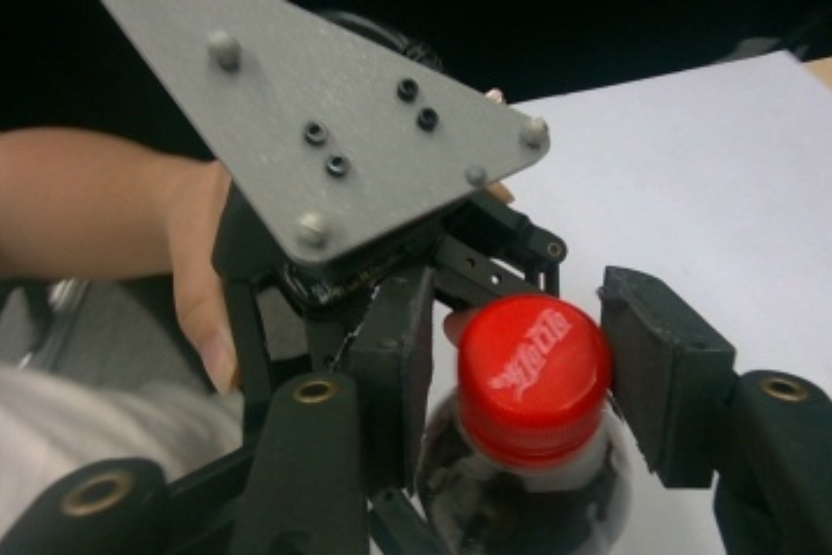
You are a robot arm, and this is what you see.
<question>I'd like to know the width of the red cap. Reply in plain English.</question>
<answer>To fit around the red cap, the fingers should spread 3.1cm.</answer>
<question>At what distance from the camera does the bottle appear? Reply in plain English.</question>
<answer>From the viewpoint of this photo, the bottle is 10.9cm away.</answer>
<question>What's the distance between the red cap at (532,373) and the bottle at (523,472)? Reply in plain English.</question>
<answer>Between the red cap at (532,373) and the bottle at (523,472), the distance is 2.5cm.</answer>
